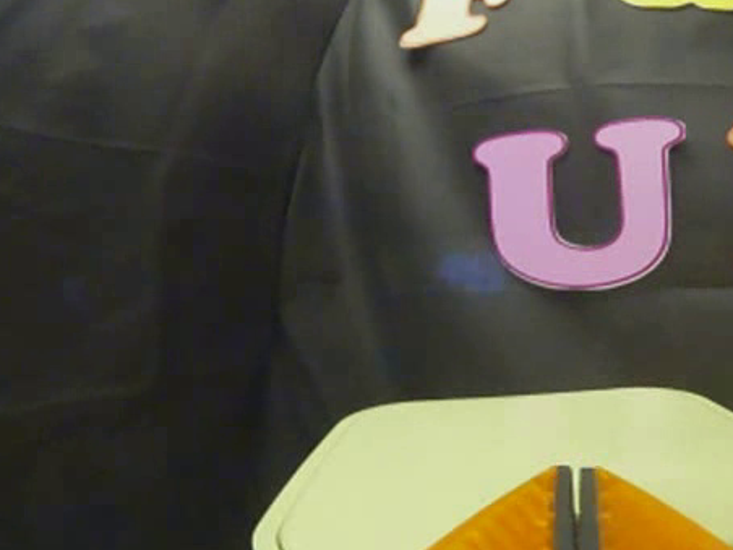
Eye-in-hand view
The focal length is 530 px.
- quick q: the spot at pixel (544, 503) farther from cam than the spot at pixel (234, 435)?
A: No
B: Yes
- A
- Report the depth value at the spot at pixel (334, 83).
A: 209.9cm
B: 99.4cm
- B
- Distance, the spot at pixel (469, 189) to the spot at pixel (279, 385)?
A: 51.3cm
B: 150.3cm
C: 30.0cm
D: 87.8cm
- A
- What's the range from the camera to the spot at pixel (295, 47)?
A: 385.2cm
B: 95.7cm
C: 192.0cm
- B
- What's the depth of the spot at pixel (287, 362) in this frame?
A: 13.3cm
B: 25.5cm
C: 48.8cm
D: 93.4cm
- D
- How far does the spot at pixel (287, 362) sit from the spot at pixel (234, 435)?
A: 35.1cm
B: 9.7cm
C: 5.1cm
D: 18.5cm
- D
- From this vantage point, how far off is the spot at pixel (279, 385)?
A: 180.5cm
B: 700.4cm
C: 355.6cm
D: 91.6cm
- D
- Guess how far the spot at pixel (469, 189) is from the lens.
A: 414.8cm
B: 138.6cm
C: 80.2cm
D: 239.8cm
- C
